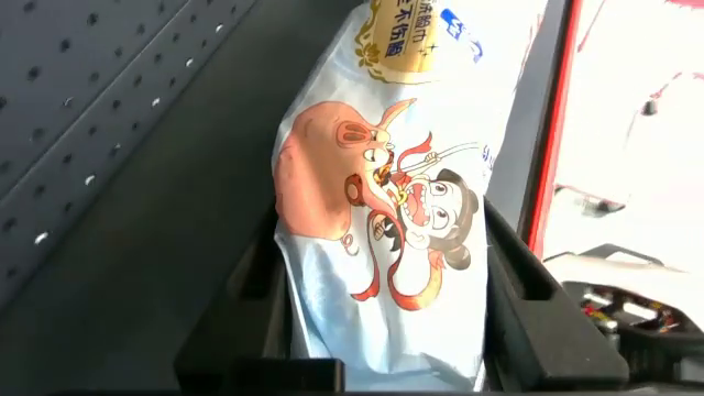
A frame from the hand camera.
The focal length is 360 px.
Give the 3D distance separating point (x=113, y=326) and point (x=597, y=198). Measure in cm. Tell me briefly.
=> In the real scene, point (x=113, y=326) and point (x=597, y=198) are separated by 139.9 centimetres, point to point.
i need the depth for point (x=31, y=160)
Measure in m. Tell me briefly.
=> Relative to the camera, point (x=31, y=160) sits at a depth of 0.216 metres.
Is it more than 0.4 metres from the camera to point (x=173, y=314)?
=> no
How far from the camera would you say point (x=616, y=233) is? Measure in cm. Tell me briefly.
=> In camera coordinates, point (x=616, y=233) has a depth of 119.3 centimetres.
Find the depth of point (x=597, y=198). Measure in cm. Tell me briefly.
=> From where the picture was taken, point (x=597, y=198) is about 121.9 centimetres away.
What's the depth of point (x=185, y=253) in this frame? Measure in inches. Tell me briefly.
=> In camera coordinates, point (x=185, y=253) has a depth of 10.0 inches.
